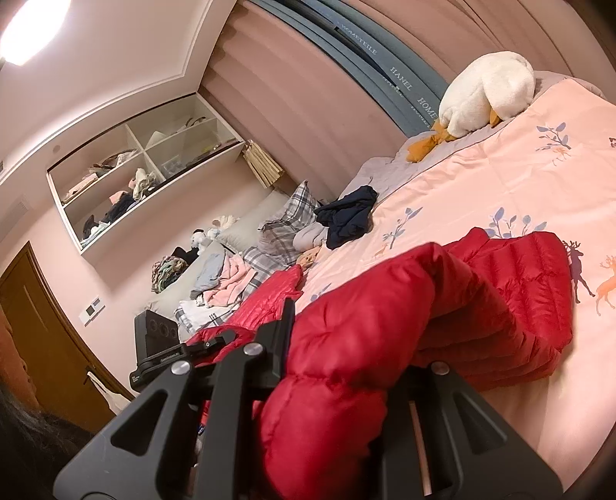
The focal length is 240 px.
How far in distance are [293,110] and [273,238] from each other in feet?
3.351

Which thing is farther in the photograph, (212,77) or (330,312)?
(212,77)

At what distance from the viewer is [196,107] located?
6.221ft

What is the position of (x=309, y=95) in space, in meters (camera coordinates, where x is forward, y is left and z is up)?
(1.457, -0.005, 1.070)

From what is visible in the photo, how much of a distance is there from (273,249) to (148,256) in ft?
3.254

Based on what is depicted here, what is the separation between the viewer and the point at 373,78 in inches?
45.50

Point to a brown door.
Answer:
(42, 342)

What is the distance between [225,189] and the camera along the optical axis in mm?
1947

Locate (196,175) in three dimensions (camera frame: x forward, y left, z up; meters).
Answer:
(1.709, 0.906, 0.559)

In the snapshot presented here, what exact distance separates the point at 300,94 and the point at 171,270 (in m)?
1.535

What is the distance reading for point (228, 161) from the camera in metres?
1.981

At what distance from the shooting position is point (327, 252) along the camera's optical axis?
1.143 m

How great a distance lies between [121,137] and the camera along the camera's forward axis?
136.4 centimetres

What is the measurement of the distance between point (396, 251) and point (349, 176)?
126.4cm

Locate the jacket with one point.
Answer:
(512, 292)

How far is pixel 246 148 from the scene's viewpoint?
1.946 meters

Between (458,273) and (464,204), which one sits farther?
(464,204)

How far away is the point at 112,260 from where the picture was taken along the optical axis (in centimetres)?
129.4

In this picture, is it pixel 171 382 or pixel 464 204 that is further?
pixel 464 204
